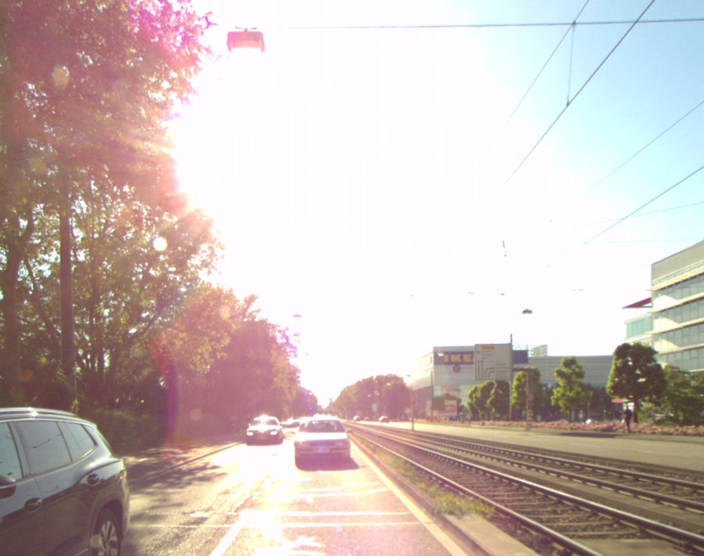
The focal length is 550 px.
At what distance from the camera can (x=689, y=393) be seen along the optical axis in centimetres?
5931

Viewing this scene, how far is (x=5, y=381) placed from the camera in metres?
17.5

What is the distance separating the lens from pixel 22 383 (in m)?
17.3

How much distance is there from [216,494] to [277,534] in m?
4.30

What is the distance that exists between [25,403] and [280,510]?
36.2ft

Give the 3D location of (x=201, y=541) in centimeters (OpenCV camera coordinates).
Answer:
(-203, 344, 666)

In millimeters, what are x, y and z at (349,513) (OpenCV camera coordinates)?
(-46, 3814, 8507)

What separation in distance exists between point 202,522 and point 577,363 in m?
51.2

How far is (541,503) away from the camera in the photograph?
992cm

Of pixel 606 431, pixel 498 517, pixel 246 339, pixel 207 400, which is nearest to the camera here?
pixel 498 517

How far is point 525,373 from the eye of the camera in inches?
2473

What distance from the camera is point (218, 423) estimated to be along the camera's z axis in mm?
42150

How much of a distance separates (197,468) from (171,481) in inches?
122

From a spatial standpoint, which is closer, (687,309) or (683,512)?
(683,512)

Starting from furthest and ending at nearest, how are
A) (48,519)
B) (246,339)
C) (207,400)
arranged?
(246,339)
(207,400)
(48,519)

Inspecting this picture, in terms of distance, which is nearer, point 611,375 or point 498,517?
point 498,517

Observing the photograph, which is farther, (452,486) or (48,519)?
(452,486)

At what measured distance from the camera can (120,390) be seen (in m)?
34.4

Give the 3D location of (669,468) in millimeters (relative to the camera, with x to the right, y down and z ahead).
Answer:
(8524, 5118, 14729)

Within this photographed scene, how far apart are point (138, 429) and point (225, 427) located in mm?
22160

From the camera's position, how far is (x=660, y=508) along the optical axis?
9.08m

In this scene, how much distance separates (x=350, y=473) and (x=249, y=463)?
205 inches

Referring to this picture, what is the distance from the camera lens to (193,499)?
10072 mm
